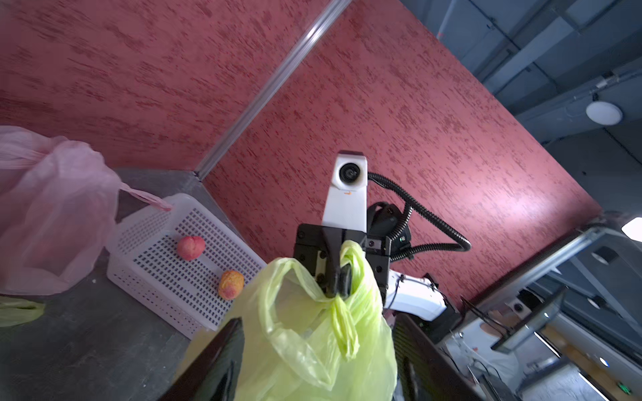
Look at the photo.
Query: Could you tell me whether the white basket at (145, 244) would fit into a gap 0.2 metres wide?
Result: no
Query: How far into the scene is the pink bag at (59, 184), counting from the camera (m)? Roughly is fine. Number only.
Result: 0.33
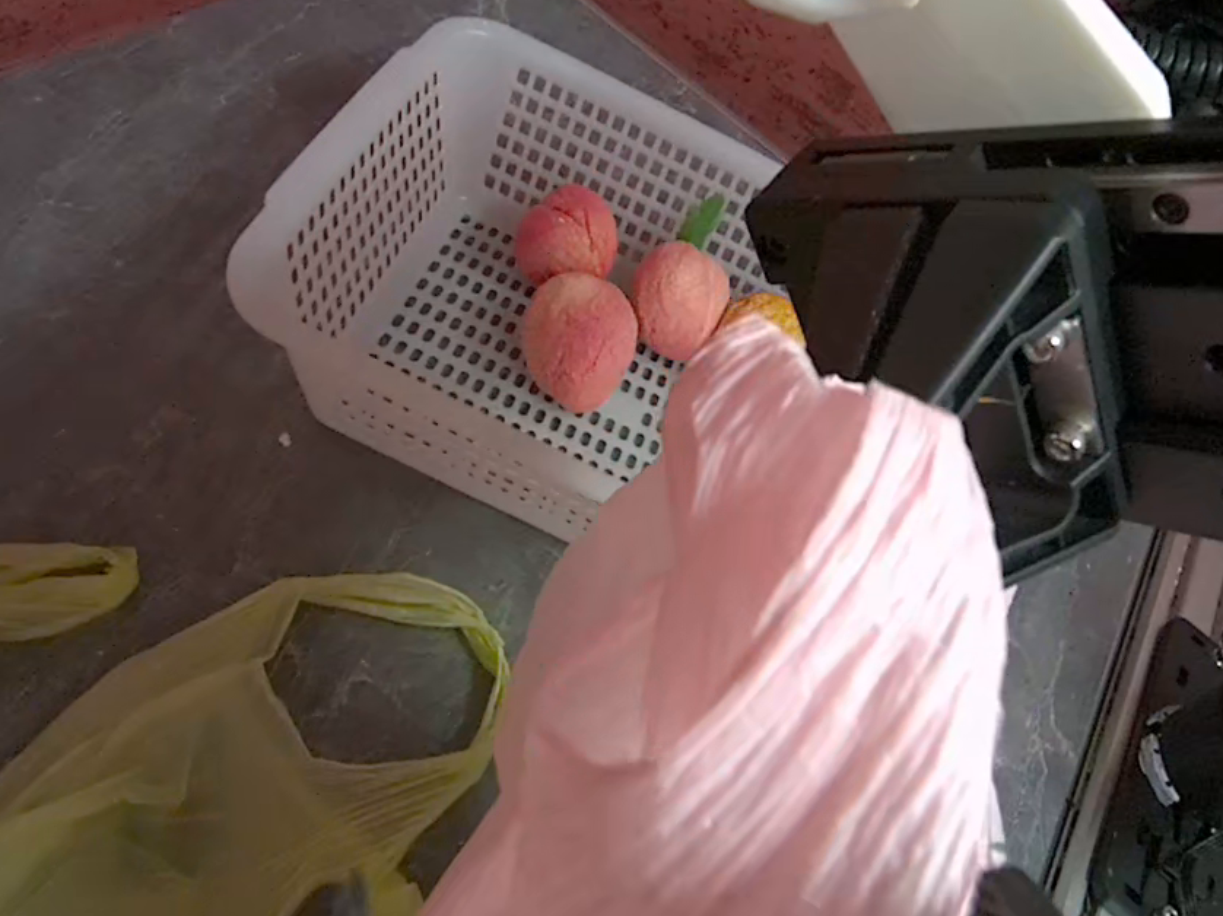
Query: Could you tell me whether the peach at (578, 331) would fit into a gap 0.1 metres wide?
Result: yes
Query: How far into the scene is the peach at (578, 331), counting from the camera (m)? Roughly is fine. Number only.
Result: 0.53
